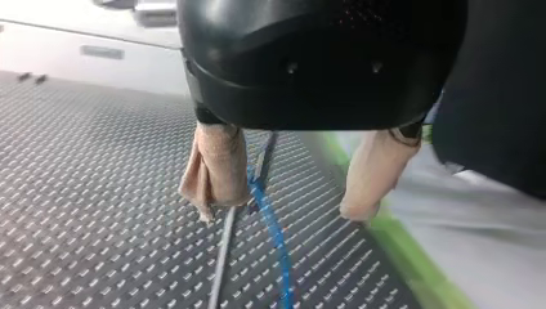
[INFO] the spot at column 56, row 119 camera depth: 59 centimetres.
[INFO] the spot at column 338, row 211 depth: 49 centimetres.
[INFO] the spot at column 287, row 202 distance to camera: 49 centimetres.
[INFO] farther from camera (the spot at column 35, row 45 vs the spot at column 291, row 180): The spot at column 35, row 45.
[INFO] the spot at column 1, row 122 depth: 54 centimetres.
